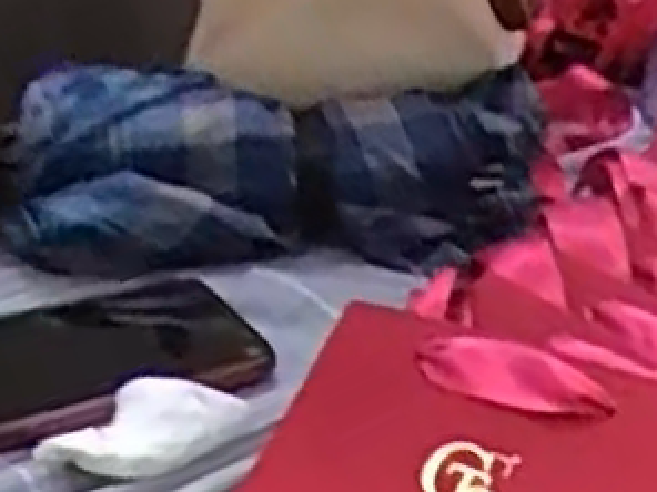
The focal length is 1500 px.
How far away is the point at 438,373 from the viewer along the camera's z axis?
0.47m

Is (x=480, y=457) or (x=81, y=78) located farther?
(x=81, y=78)

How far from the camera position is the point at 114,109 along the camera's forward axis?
0.65 meters

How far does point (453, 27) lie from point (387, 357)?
33.9 centimetres

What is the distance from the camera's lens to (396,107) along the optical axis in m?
0.67

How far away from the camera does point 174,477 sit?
1.635 ft

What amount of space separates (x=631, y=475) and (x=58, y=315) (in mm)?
284

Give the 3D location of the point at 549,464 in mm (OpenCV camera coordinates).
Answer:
(65, 64, 438)

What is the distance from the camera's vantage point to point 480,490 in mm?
440

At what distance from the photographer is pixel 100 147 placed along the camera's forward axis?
646 millimetres

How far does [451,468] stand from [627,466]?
52mm

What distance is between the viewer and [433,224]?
2.204 ft

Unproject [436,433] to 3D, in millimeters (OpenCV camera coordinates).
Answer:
(33, 57, 455)

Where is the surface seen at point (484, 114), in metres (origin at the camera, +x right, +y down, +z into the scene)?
(0.070, -0.059, 0.676)

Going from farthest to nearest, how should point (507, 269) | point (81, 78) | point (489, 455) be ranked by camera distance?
1. point (81, 78)
2. point (507, 269)
3. point (489, 455)

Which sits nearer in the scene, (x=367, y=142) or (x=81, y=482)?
(x=81, y=482)

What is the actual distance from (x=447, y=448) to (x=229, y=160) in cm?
23.3

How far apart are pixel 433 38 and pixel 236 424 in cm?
31.5

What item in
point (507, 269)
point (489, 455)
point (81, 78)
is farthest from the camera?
point (81, 78)

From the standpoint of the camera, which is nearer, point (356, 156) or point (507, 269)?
point (507, 269)

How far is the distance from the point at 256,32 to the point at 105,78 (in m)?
0.10

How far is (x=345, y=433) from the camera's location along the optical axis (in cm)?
46.4

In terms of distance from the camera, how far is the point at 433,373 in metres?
0.47
